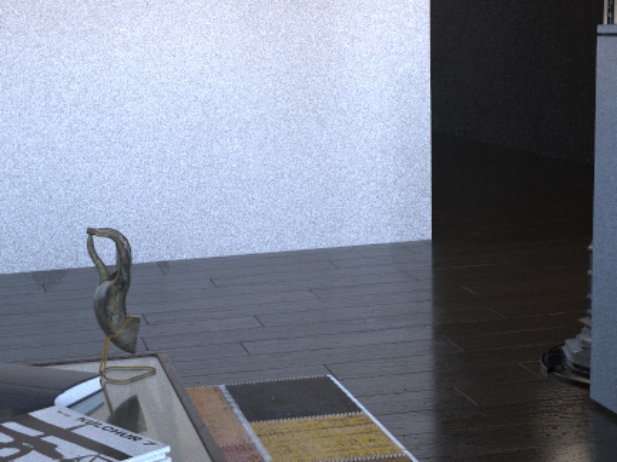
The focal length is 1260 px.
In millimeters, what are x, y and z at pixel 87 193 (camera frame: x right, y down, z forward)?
(-827, -144, 4703)

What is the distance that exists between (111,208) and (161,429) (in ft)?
10.7

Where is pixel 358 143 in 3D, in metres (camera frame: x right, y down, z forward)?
(0.19, -0.33, 4.94)

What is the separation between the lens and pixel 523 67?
25.7 feet

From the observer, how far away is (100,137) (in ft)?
15.4

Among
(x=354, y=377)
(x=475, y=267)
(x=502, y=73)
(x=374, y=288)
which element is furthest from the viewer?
(x=502, y=73)

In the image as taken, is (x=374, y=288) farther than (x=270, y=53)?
No

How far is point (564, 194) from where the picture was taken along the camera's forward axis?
20.0 ft

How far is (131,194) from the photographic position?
474 centimetres

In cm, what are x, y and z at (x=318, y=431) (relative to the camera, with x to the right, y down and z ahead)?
(2, 44, 276)

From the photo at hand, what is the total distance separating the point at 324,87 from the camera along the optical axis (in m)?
4.87

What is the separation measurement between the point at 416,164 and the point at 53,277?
58.2 inches

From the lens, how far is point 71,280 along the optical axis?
451 centimetres

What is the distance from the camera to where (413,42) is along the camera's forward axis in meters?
4.93

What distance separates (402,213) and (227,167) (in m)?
0.72

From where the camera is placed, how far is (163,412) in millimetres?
1622

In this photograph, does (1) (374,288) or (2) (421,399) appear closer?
(2) (421,399)

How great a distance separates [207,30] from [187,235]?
77 centimetres

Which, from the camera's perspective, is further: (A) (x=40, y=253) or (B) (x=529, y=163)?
(B) (x=529, y=163)

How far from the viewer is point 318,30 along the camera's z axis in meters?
4.83

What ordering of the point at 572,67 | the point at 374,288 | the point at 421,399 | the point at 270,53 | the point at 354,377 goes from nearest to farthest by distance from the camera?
the point at 421,399, the point at 354,377, the point at 374,288, the point at 270,53, the point at 572,67

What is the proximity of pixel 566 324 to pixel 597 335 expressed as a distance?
79cm

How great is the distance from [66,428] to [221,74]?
11.1 ft
